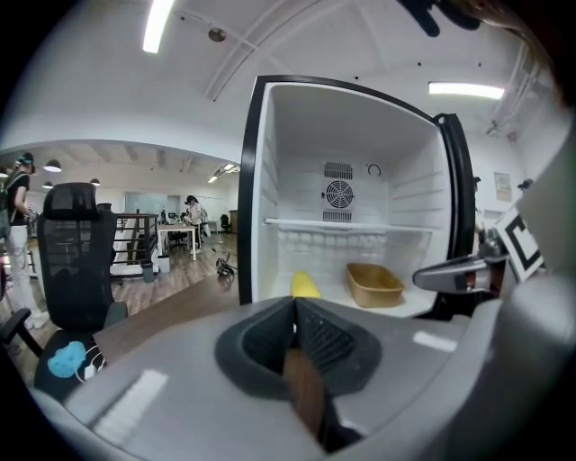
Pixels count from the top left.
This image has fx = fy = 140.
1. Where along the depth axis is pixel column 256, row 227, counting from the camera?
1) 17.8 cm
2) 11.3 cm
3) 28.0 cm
1) 17.8 cm
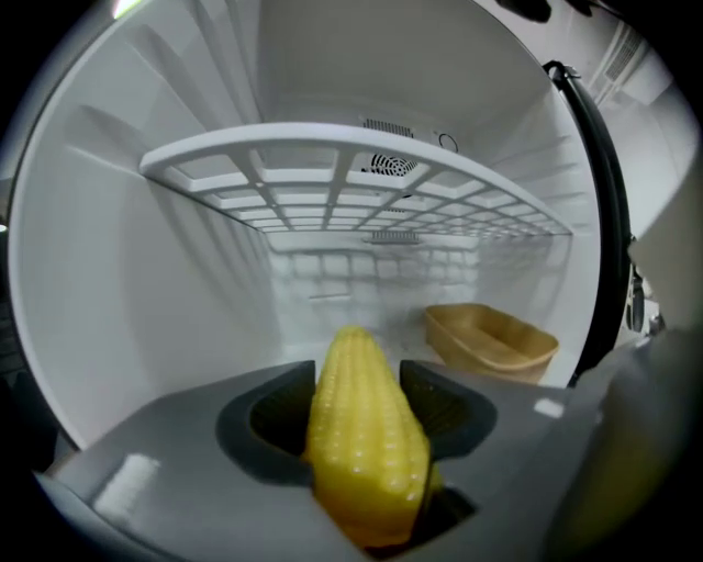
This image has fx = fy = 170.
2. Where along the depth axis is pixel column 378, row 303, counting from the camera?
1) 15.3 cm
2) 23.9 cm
2) 23.9 cm
